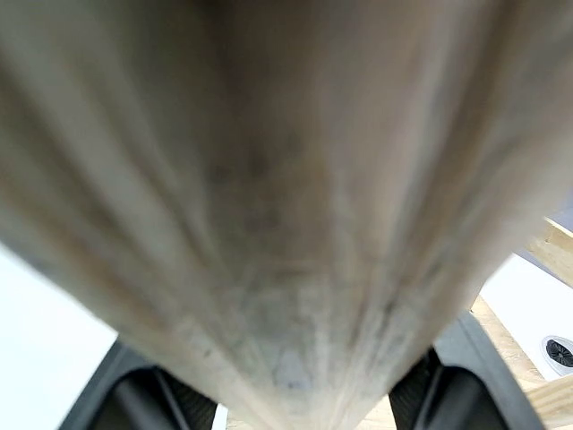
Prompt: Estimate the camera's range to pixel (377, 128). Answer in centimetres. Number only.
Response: 6.2

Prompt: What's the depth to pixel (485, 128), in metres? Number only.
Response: 0.062

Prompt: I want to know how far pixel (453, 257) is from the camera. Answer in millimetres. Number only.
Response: 67

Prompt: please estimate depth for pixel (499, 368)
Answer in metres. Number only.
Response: 0.064

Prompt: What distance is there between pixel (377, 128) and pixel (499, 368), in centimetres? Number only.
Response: 6.3

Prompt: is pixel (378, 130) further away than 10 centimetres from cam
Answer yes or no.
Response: No.

